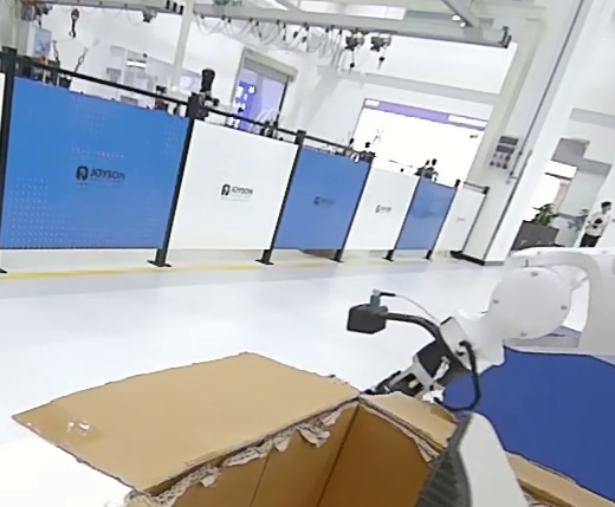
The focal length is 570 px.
Q: How far is the point at (153, 448) from me, looking through this camera? Reply in plain English.
A: Approximately 0.33m.
Q: Distance of the point at (416, 208) from the lens? Reply in plain English.
A: About 7.75m.
Q: Tell me which of the point at (189, 141) and the point at (7, 326) is more distant from the lens. Reply in plain English.
A: The point at (189, 141) is more distant.
Q: If you stretched a string from the point at (416, 208) straight to the point at (109, 51), how long would it be? Reply in plain English.
A: 4.82m or so.
Q: For the log: distance between the point at (189, 141) and the point at (530, 335)? Reply in plain English.
A: It comes to 3.74m.
Q: Depth-wise, which is further back, the point at (530, 335) or the point at (109, 51)? Reply in plain English.
A: I think the point at (109, 51).
Q: Let me know the depth of the point at (353, 236). Reply in plain English.
A: It's roughly 6.67m from the lens.
